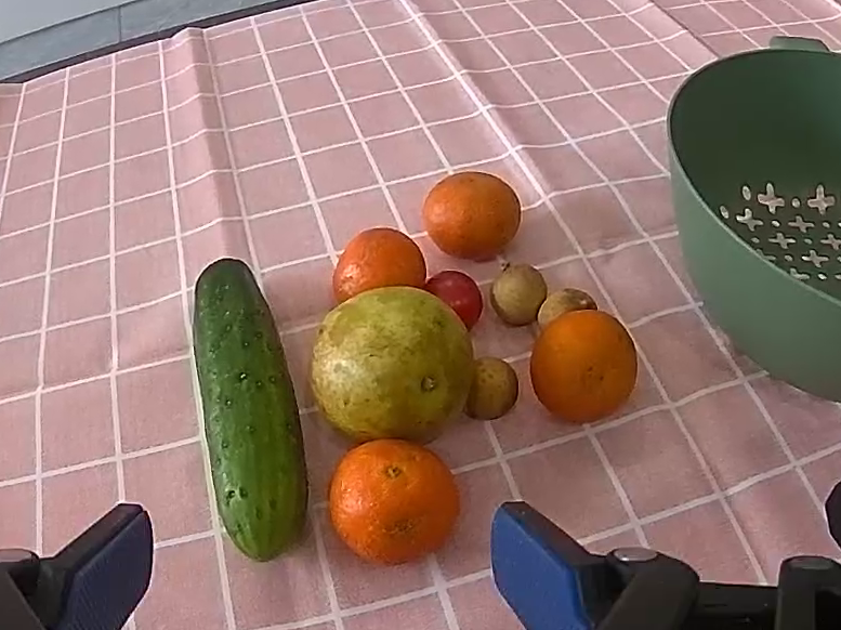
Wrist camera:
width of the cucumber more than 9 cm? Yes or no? No.
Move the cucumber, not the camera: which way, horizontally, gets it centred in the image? Right.
